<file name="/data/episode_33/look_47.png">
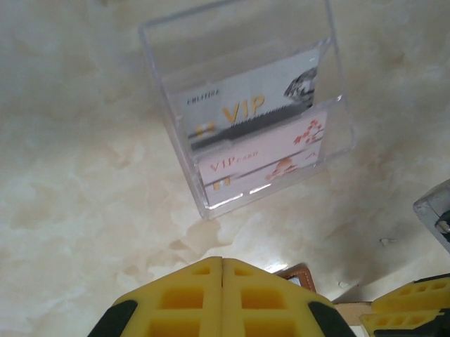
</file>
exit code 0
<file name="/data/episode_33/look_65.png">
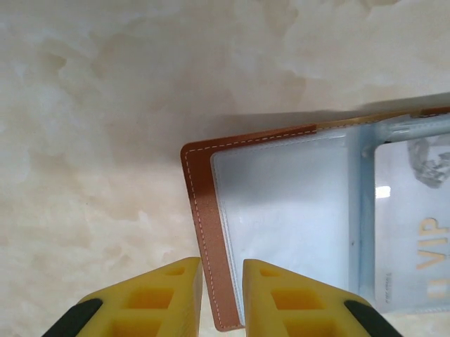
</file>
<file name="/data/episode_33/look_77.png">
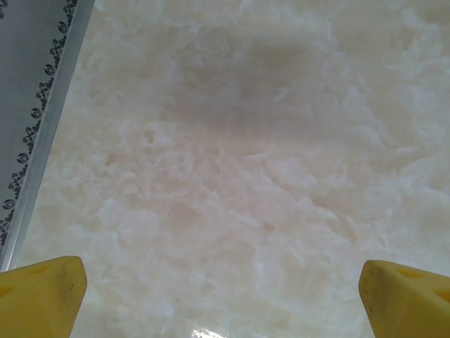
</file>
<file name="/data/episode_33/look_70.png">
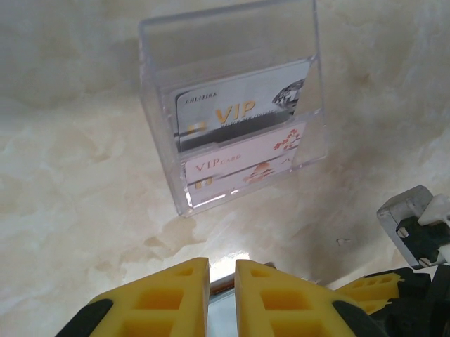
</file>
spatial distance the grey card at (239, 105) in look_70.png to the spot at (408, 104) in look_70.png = 20.9cm
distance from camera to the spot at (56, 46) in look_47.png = 17.9cm
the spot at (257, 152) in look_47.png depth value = 17.0cm
